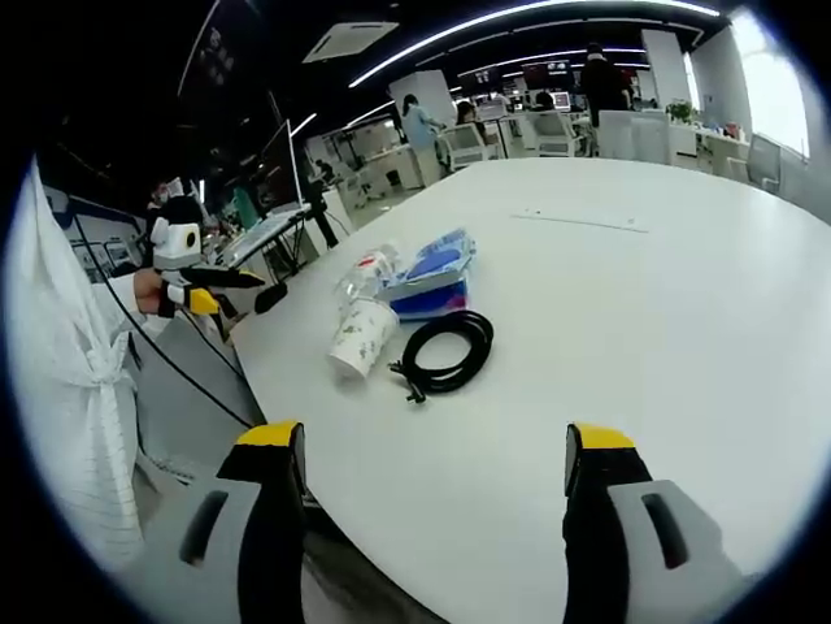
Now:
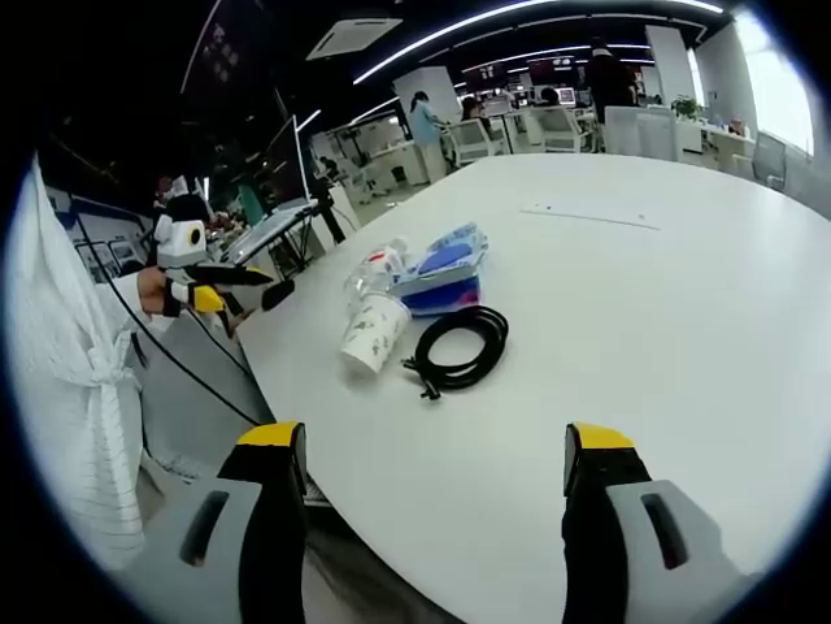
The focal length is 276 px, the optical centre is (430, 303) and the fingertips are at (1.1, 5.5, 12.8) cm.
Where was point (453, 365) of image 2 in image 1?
[439, 369]
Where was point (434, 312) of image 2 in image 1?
[421, 317]
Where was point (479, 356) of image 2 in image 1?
[465, 360]
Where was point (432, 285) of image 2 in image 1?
[420, 290]
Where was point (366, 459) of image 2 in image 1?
[355, 461]
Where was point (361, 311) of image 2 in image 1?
[350, 315]
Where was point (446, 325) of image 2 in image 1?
[433, 329]
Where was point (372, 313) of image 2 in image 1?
[360, 318]
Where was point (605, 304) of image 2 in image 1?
[594, 308]
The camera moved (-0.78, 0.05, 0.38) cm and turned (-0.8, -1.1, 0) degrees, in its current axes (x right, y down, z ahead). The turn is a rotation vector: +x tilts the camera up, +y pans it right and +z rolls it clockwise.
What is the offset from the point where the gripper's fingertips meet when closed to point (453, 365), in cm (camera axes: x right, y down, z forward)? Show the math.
In image 1: (439, 369)
Lens distortion: small
With the camera's turn undone = (439, 369) rotated by (0.8, 1.1, 0) degrees = (444, 365)
Disparity in x = 444 - 453 = -9 px, too small to triangulate
Depth ≈ 26.7 cm
Right of the camera = (x - centre x) · depth / focal length = (453 - 430) · 26.7 / 276 = 2.2 cm
Down from the camera = (y - centre y) · depth / focal length = (365 - 303) · 26.7 / 276 = 6.0 cm
From the fingertips = (right, down, depth) - fingertips = (2.2, 6.0, 26.7) - (1.1, 5.5, 12.8) = (1.1, 0.5, 13.9) cm
Is that point where the fingertips would close? no
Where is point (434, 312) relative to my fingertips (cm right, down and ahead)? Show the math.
In image 1: (421, 317)
Lens distortion: small
With the camera's turn undone = (421, 317) rotated by (0.8, 1.1, 0) degrees = (426, 313)
Disparity in x = 426 - 434 = -8 px, too small to triangulate
Depth ≈ 35.5 cm
Right of the camera = (x - centre x) · depth / focal length = (434 - 430) · 35.5 / 276 = 0.5 cm
Down from the camera = (y - centre y) · depth / focal length = (312 - 303) · 35.5 / 276 = 1.2 cm
From the fingertips = (right, down, depth) - fingertips = (0.5, 1.2, 35.5) - (1.1, 5.5, 12.8) = (-0.6, -4.3, 22.7) cm
Is that point where the fingertips would close? no
